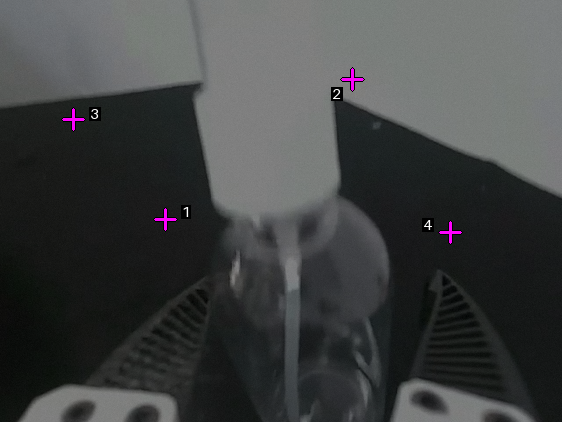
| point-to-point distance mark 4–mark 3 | 28.8 cm. |
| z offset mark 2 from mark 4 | 17.2 cm. |
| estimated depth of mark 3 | 31.4 cm. |
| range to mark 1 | 23.0 cm. |
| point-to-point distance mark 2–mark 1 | 27.8 cm. |
